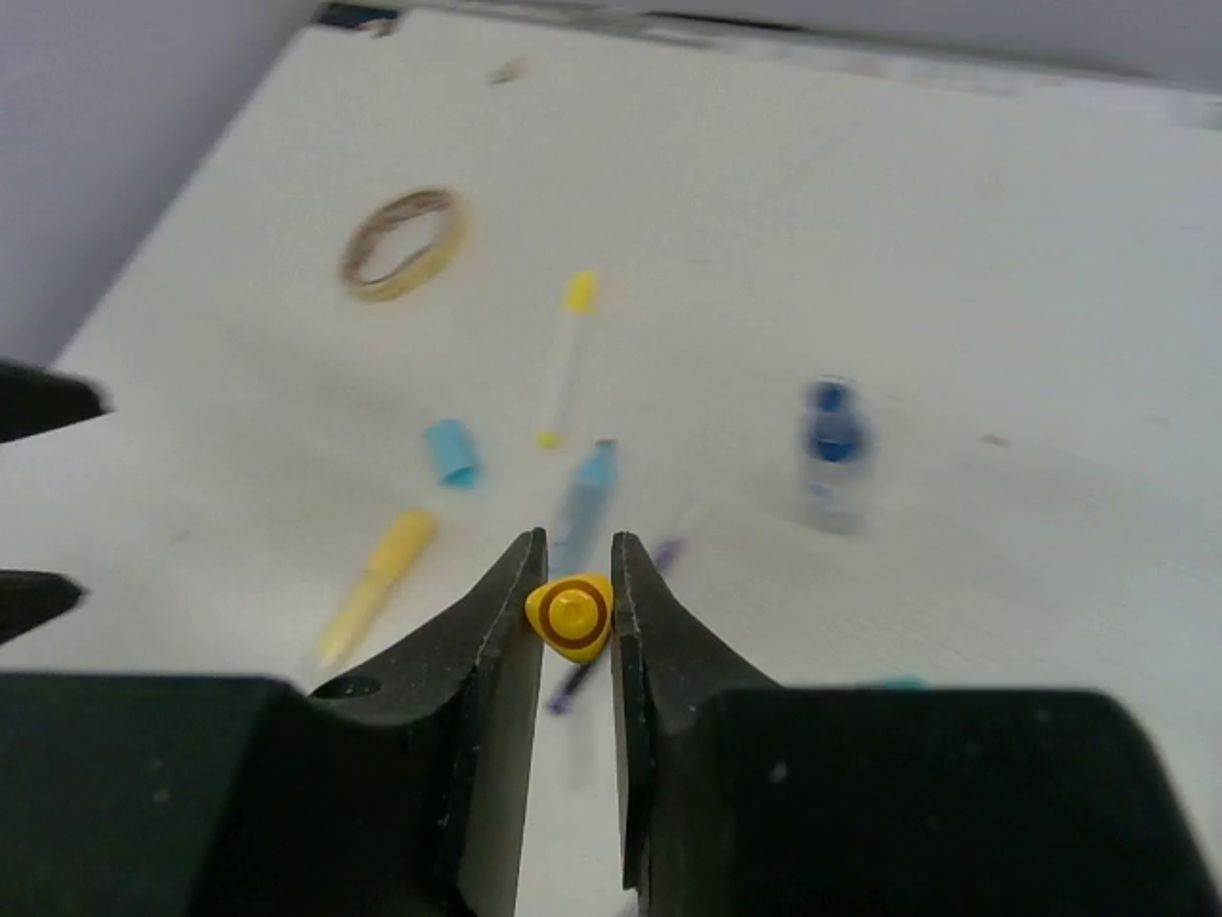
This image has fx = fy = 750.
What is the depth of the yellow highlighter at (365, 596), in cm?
46.5
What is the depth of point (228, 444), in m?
0.560
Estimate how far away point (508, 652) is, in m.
0.091
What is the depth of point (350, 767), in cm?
4.5
